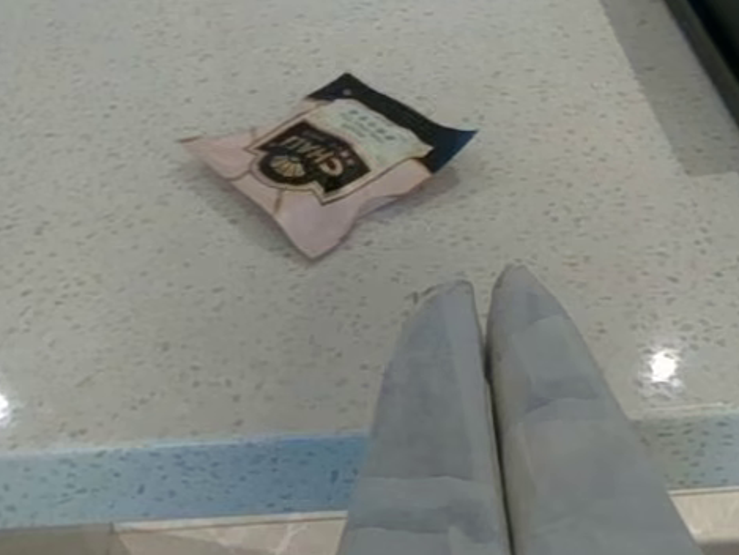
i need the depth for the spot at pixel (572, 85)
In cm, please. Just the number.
45.5

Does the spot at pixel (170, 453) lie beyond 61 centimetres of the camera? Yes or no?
no

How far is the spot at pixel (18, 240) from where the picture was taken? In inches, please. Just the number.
14.8

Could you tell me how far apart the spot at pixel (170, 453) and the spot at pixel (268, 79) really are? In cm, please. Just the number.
21.6

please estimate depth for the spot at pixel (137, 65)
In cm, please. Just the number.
47.5

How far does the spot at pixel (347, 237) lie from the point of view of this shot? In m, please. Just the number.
0.374

